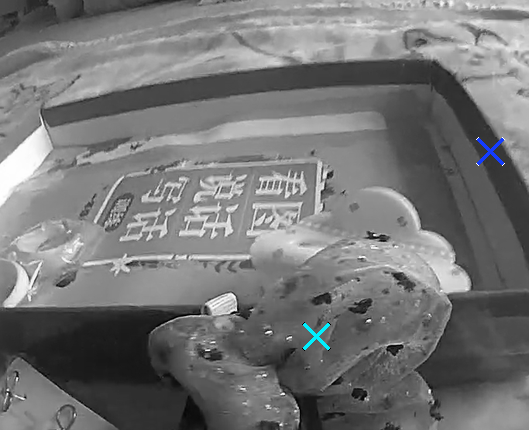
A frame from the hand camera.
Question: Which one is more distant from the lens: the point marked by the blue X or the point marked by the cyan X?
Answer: The point marked by the blue X is the more distant one.

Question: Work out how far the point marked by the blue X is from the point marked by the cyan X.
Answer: The distance is about 14.4 cm.

